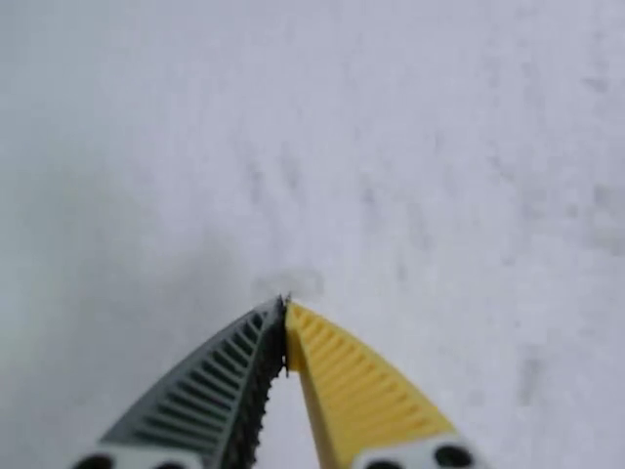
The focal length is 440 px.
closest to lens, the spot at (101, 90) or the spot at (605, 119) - The spot at (605, 119)
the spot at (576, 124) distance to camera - 173 millimeters
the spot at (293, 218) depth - 178 millimeters
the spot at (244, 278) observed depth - 175 millimeters
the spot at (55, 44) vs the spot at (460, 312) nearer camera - The spot at (460, 312)
